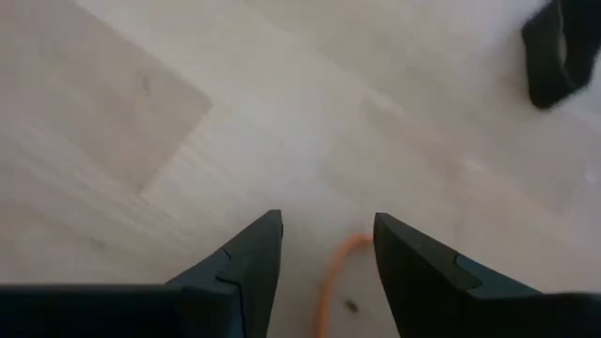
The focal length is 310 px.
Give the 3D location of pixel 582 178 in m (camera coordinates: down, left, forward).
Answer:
(0.004, -0.127, 0.136)

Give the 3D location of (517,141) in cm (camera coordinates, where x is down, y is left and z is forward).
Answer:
(-1.3, -9.8, 13.7)

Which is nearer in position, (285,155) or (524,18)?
(285,155)

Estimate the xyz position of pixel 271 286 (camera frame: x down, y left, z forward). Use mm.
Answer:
(33, 9, 86)

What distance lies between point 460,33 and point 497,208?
3.34 inches

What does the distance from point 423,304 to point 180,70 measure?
0.124m

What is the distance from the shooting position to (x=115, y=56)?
0.127m

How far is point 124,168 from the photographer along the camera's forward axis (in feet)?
0.388

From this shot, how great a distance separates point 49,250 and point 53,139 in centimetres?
4.3

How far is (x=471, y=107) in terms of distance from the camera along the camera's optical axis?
0.138m

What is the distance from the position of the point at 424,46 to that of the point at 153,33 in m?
0.123

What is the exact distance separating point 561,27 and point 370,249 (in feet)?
0.409

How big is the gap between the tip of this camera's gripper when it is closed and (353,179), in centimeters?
2.5

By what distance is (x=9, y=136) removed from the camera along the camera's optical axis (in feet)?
0.383

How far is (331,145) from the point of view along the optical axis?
128 mm

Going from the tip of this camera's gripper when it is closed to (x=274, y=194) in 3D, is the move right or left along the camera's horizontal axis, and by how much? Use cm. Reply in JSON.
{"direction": "left", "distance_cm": 2.2}

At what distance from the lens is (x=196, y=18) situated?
13.5cm

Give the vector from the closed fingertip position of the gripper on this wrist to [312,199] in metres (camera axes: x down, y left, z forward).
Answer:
(-0.007, 0.007, 0.014)

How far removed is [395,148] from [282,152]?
4.9cm

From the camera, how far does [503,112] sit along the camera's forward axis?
5.47 inches

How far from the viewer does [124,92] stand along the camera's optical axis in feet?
0.408

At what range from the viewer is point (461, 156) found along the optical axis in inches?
5.22

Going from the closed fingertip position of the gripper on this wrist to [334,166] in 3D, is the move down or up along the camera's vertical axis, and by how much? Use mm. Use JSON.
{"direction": "up", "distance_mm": 20}

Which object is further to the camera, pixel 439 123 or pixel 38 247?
pixel 439 123
